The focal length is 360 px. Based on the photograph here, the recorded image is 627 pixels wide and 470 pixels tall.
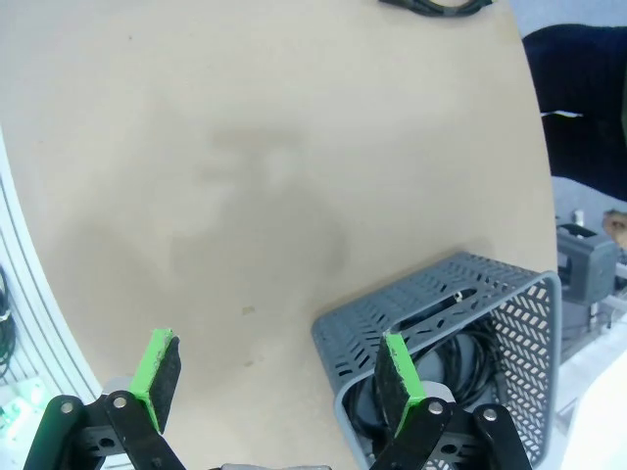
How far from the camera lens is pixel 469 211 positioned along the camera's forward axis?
36.2 cm

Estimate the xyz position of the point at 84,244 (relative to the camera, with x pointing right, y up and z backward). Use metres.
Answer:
(-0.217, -0.002, -0.286)

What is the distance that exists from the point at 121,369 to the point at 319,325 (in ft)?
0.685

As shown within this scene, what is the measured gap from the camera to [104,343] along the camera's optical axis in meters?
0.303

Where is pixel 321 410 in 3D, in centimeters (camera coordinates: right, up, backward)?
(0.7, -19.0, -36.9)

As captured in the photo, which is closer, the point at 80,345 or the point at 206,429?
the point at 80,345

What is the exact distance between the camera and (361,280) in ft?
1.148

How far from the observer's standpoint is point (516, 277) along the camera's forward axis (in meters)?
0.269

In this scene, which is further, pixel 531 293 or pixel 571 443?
pixel 571 443

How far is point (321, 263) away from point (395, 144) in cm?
13.5

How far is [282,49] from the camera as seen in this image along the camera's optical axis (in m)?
0.294

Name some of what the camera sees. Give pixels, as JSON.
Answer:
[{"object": "loose coil", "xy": [436, 7]}]

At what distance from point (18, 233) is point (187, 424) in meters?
0.272

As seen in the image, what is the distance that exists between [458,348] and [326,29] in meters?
0.389

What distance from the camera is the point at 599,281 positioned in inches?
44.72

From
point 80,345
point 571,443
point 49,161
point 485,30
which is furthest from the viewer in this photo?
point 571,443

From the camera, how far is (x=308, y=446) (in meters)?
0.375

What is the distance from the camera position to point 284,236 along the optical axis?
324mm
